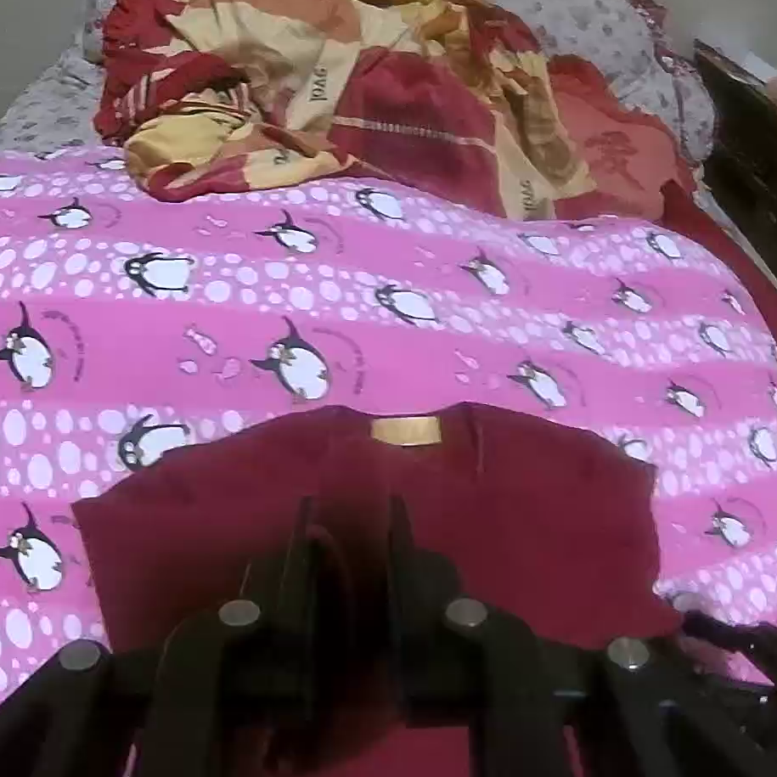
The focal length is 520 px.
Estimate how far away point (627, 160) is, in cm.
80.2
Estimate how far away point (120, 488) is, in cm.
30.3
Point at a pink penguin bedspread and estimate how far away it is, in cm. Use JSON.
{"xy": [191, 332], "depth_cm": 34.1}
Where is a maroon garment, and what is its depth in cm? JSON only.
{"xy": [531, 527], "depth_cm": 33.8}
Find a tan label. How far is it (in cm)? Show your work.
Location: (405, 430)
Opposite edges: (371, 432), (441, 430)
Size in the image = √((441 − 371)² + (432 − 430)²) = 70 px
Physical size ≈ 4.8 cm
Depth = focal length × physical size ÷ size in the image = 520 × 4.8 ÷ 70 = 35.7 cm
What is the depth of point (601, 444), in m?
0.375
